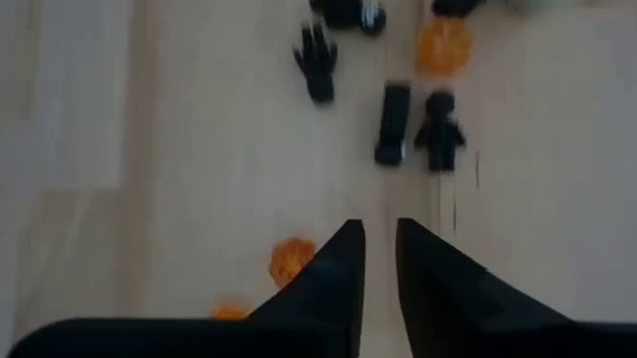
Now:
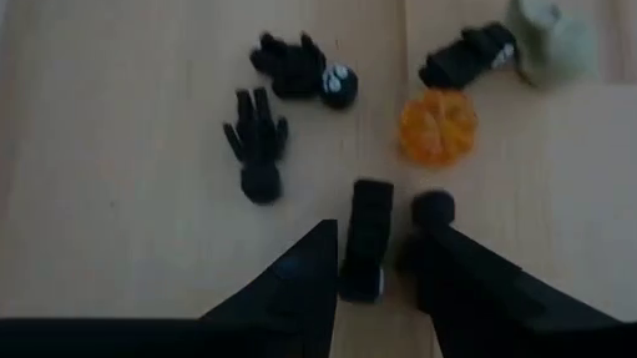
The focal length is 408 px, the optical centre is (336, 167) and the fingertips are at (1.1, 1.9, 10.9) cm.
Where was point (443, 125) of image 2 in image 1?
[446, 44]
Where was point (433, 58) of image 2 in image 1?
out of view
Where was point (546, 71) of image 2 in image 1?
[527, 0]
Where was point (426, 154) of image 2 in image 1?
[435, 65]
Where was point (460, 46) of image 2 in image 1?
out of view
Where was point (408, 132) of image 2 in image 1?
[422, 51]
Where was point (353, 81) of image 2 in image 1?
[383, 15]
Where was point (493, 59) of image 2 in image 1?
out of view
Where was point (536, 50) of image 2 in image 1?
out of view
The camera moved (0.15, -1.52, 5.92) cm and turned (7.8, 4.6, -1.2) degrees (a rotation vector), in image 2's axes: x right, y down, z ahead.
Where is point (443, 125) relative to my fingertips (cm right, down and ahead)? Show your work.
In image 1: (446, 44)
Lens distortion: small
With the camera's turn undone = (446, 44) rotated by (-7.8, -4.6, 1.2) degrees = (411, 106)
Parallax in x = 411 − 443 = -32 px
Pixels from centre = 411 − 336 = 75 px
Depth = (focal length × move right − pixels from centre × move ahead) / parallax = (408 × 0.15 − 75 × 5.92) / (-32) = (61.2 − 444) / (-32) = -382.8 / (-32) = 12.0 cm
Right of the camera = (x − centre x) × depth / focal length = (443 − 336) × 12.0 / 408 = 3.1 cm
Down from the camera = (y − centre y) × depth / focal length = (125 − 167) × 12.0 / 408 = -1.2 cm
From the fingertips = (right, down, depth) − fingertips = (3.1, -1.2, 12.0) − (1.1, 1.9, 10.9) = (2.0, -3.1, 1.1) cm
Would closing now pinch that exact spot? no
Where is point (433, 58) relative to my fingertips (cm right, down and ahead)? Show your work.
In image 1: out of view, so can't triangulate
Estimated depth ≈ 12.4 cm
Right of the camera = (x − centre x) × depth / focal length = (433 − 336) × 12.4 / 408 = 2.9 cm
Down from the camera = (y − centre y) × depth / focal length = (58 − 167) × 12.4 / 408 = -3.3 cm
From the fingertips = (right, down, depth) − fingertips = (2.9, -3.3, 12.4) − (1.1, 1.9, 10.9) = (1.8, -5.2, 1.5) cm
Would closing now pinch that exact spot? no
